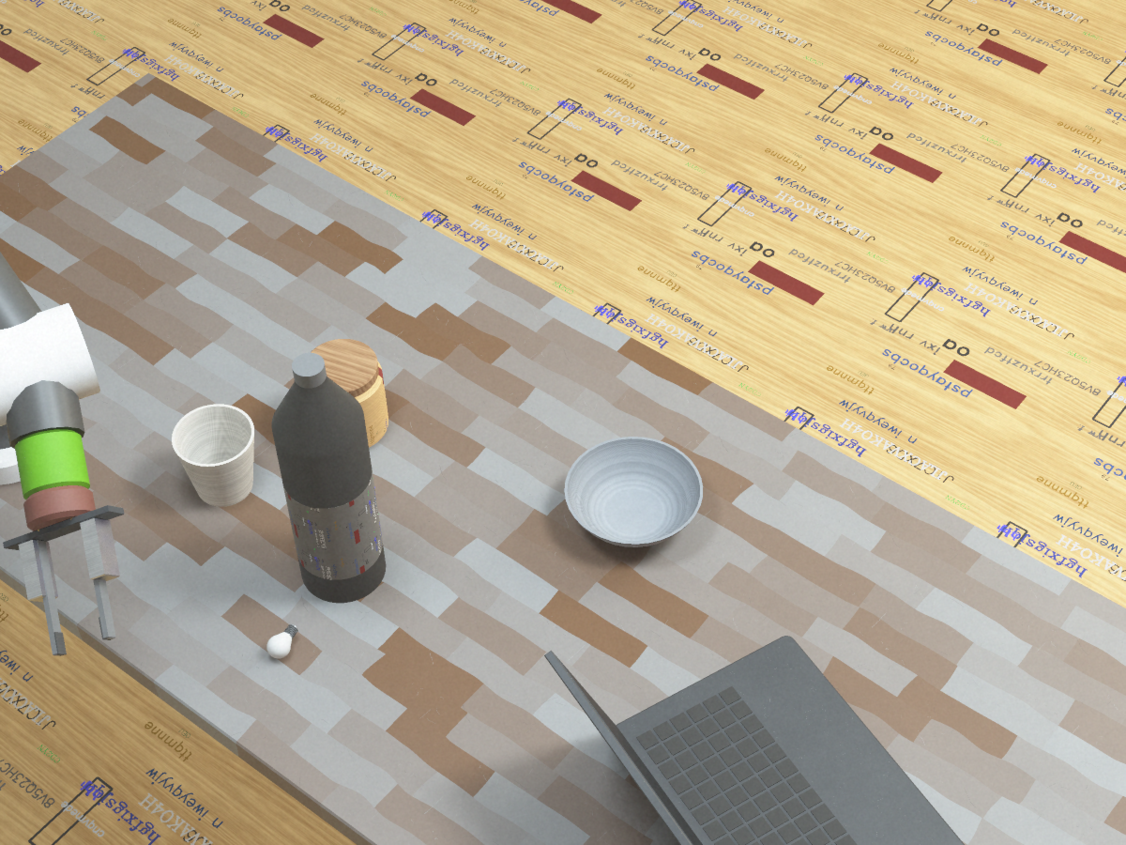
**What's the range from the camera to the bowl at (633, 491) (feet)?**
6.7

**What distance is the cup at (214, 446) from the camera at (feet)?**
6.8

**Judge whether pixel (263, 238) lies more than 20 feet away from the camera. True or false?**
False.

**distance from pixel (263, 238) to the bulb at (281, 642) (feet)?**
2.0

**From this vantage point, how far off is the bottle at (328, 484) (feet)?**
5.9

